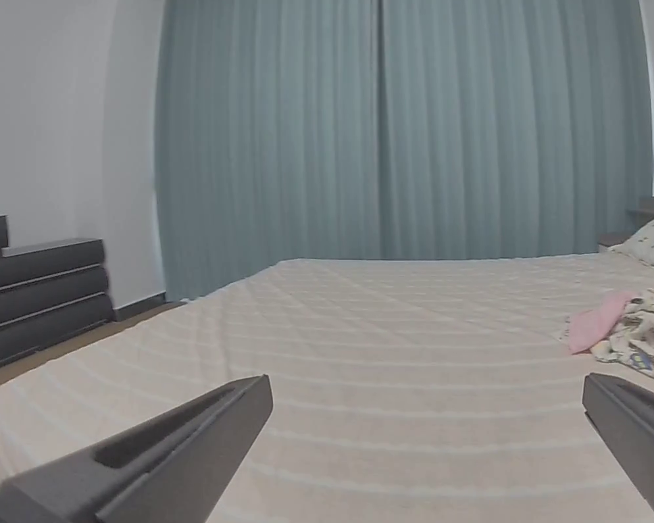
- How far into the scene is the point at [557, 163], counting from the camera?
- 1.5 m from the camera.
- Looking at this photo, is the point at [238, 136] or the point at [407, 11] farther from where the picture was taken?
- That's the point at [238, 136].
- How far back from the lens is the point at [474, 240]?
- Roughly 1.8 m from the viewpoint.
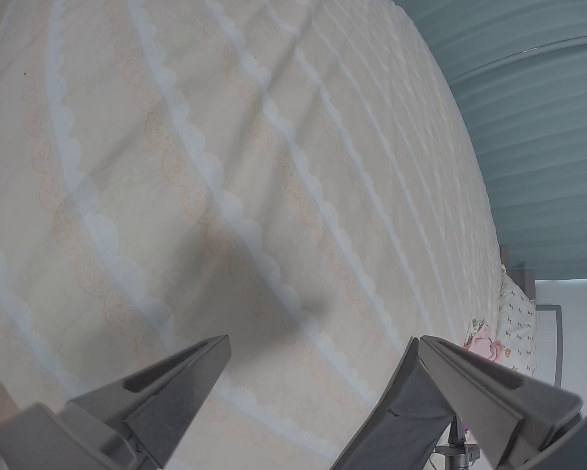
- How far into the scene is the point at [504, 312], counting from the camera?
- 0.7 m from the camera.
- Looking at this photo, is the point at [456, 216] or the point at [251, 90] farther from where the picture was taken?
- That's the point at [456, 216].
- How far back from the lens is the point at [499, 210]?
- Roughly 1.0 m from the viewpoint.
